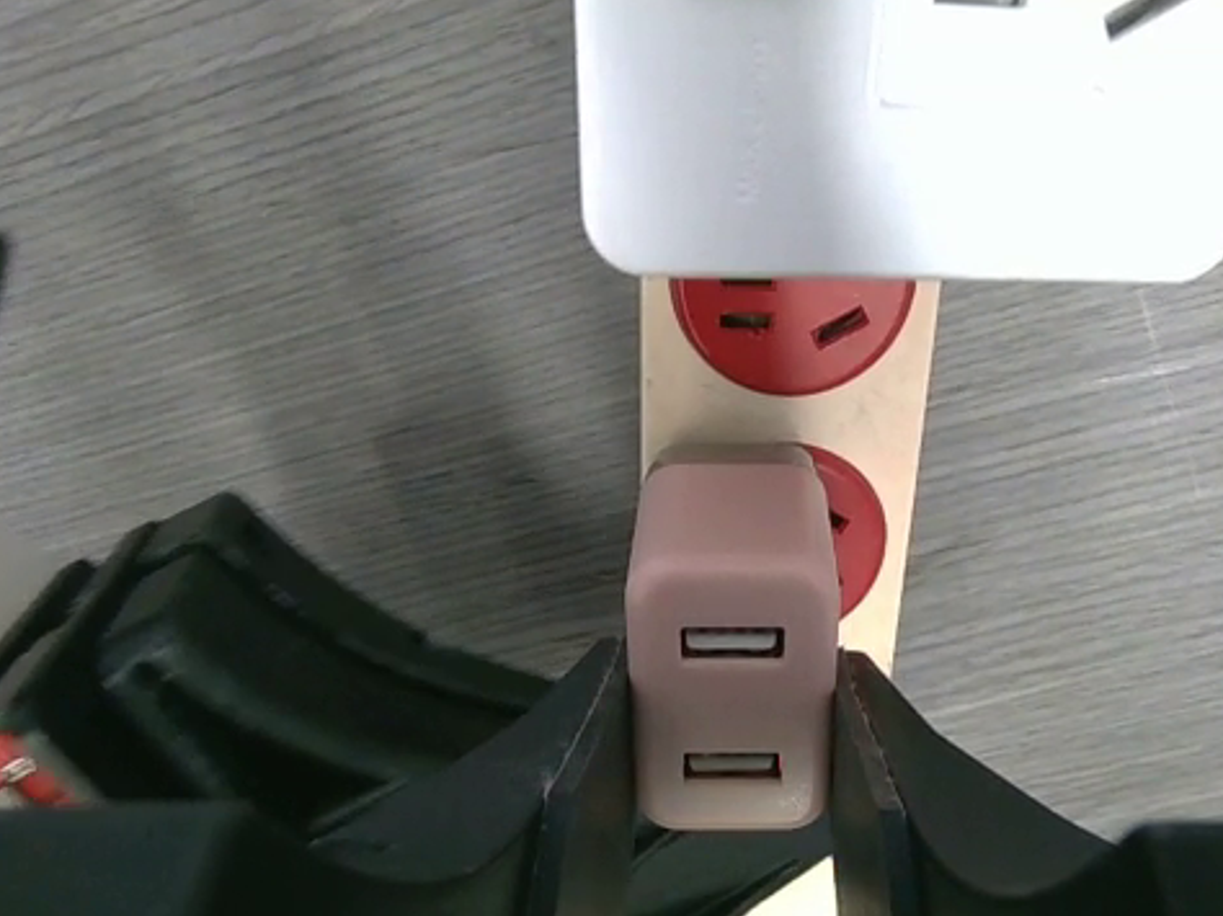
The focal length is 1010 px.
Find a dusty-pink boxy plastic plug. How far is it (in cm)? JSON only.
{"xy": [731, 589], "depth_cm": 11.9}
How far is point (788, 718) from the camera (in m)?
0.125
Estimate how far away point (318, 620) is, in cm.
15.0
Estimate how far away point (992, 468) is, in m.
0.210
